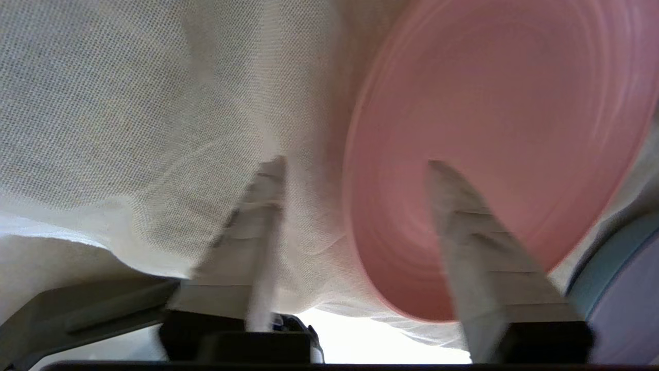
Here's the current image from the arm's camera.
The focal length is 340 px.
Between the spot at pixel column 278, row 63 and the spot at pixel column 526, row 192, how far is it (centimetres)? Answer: approximately 18.7 cm
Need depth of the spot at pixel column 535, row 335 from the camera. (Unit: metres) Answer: approximately 0.079 m
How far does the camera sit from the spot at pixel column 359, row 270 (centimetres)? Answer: approximately 16.4 cm
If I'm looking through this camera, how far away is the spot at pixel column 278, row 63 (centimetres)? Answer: approximately 11.1 cm
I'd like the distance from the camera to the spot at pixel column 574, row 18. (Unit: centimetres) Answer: approximately 17.5 cm
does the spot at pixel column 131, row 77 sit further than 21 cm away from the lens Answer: nope
